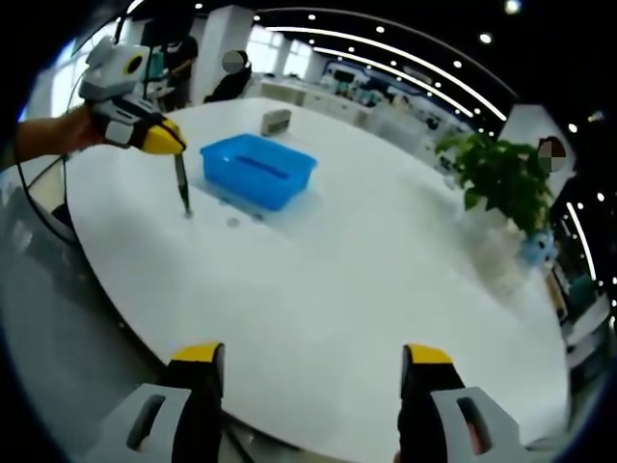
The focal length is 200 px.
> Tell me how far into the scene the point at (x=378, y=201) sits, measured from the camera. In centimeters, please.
roughly 40.5 cm
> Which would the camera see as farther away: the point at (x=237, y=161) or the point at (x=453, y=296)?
the point at (x=237, y=161)
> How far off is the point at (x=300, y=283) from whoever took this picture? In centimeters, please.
roughly 22.2 cm
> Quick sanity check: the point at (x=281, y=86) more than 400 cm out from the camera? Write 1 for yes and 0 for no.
0
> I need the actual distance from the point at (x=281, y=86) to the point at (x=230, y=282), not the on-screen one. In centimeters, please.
roughly 351.5 cm
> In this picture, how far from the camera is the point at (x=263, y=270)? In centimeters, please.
roughly 21.9 cm
